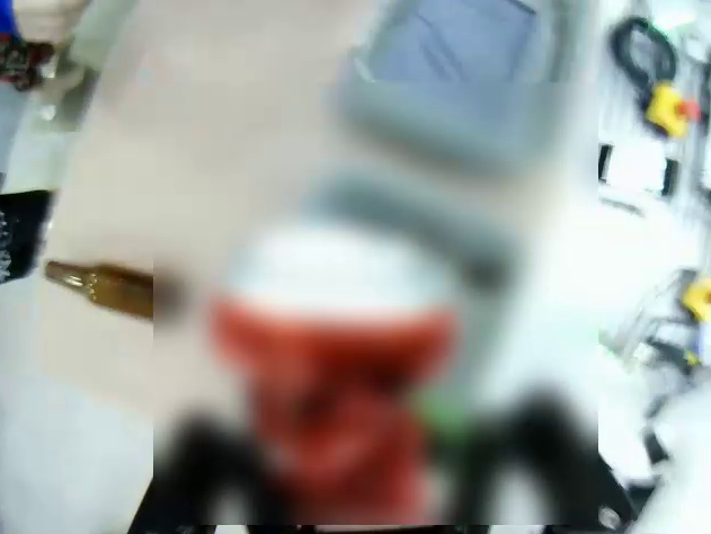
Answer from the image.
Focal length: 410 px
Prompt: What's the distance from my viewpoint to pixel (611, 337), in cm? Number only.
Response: 60

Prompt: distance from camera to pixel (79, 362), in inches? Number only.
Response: 17

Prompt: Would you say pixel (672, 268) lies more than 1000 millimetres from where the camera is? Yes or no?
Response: no

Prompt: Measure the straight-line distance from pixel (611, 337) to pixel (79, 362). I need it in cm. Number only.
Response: 81

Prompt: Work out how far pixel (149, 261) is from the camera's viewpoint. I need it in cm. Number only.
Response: 43

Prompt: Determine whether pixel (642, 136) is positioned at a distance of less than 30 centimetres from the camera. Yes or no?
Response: no

